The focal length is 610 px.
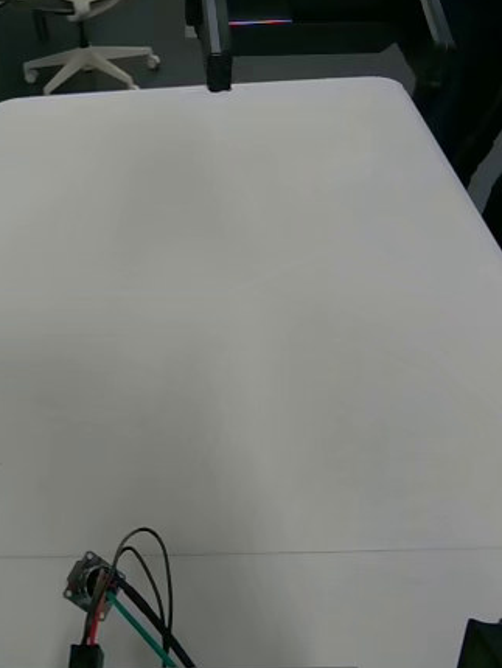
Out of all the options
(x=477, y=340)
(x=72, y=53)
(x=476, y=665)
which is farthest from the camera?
(x=72, y=53)

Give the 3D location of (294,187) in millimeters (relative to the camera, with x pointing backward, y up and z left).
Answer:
(-829, 197, -57)

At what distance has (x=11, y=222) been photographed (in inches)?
30.57

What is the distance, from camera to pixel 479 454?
1.682ft

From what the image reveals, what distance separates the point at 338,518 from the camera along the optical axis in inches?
18.43

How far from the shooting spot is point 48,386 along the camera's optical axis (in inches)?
22.24

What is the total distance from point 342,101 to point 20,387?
732 millimetres

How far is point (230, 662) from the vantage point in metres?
0.388

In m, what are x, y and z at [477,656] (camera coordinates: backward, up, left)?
(-0.094, -0.049, -0.034)

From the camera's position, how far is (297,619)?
411 mm

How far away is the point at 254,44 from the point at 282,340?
33.0 centimetres

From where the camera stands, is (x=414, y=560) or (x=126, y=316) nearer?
(x=414, y=560)

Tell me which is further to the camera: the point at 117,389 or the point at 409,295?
the point at 409,295

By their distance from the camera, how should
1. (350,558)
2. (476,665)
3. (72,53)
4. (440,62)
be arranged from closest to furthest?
(476,665), (440,62), (350,558), (72,53)

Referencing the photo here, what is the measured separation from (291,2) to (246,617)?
1.228 feet

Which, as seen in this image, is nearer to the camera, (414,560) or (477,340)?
(414,560)

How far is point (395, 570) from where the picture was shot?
0.438 m

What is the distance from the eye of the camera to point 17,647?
391mm

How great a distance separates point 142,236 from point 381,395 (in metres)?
0.358

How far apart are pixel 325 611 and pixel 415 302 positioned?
0.347m

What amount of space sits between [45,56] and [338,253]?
3337mm

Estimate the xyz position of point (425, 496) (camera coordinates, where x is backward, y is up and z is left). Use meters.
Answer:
(-0.483, -0.126, -0.133)

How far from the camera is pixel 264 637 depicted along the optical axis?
15.79 inches
